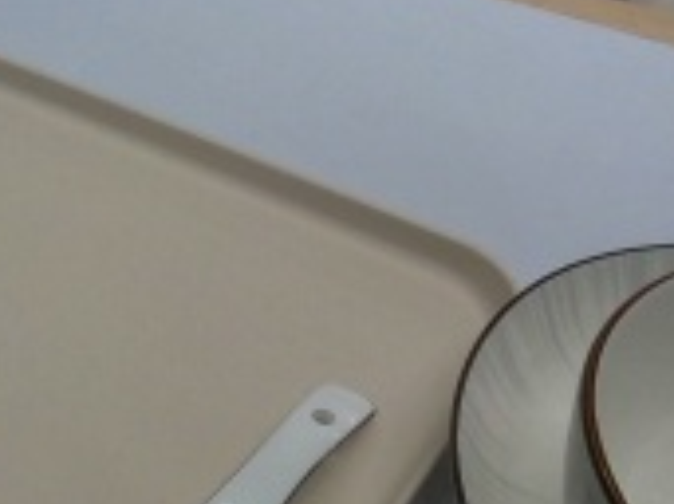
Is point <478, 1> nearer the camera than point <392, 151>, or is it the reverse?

Point <392, 151>, I think.

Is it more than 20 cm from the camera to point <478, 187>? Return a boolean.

true

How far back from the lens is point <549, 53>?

Estimated at 43.9 cm.

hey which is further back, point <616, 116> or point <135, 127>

The more distant is point <616, 116>.

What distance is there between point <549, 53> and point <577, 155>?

roughly 9.7 cm

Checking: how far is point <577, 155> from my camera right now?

Looks like 36.2 cm.

